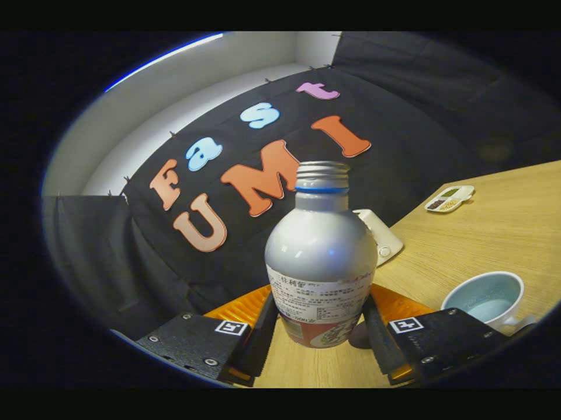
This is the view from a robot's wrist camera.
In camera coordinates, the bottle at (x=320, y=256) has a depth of 3.2 in.
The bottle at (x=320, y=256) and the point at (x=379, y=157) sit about 31.4 in from each other.
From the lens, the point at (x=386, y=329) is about 2.4 in away.
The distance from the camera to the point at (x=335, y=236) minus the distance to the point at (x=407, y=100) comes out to -21.4 in.
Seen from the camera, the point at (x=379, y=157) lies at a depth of 27.9 in.
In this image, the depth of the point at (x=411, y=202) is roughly 26.9 in.
